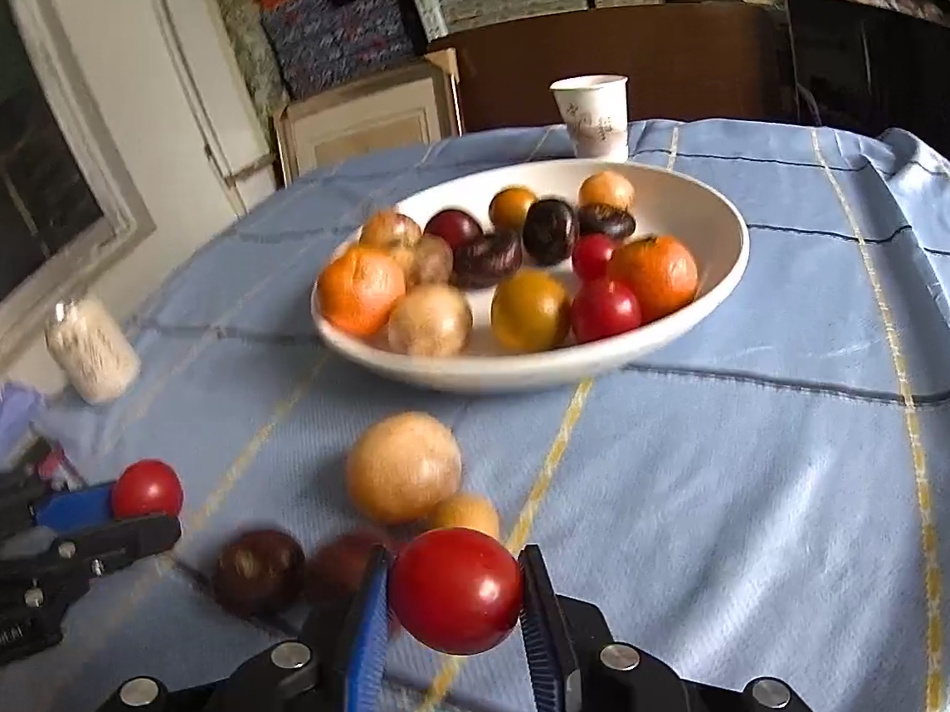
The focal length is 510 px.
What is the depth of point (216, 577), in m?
0.185
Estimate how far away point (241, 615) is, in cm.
18.0
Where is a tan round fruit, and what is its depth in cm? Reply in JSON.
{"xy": [401, 466], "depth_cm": 18.8}
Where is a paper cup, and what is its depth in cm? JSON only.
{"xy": [591, 114], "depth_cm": 39.3}
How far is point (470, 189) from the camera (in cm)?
36.7
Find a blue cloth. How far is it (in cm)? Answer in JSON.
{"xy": [786, 489], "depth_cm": 16.3}
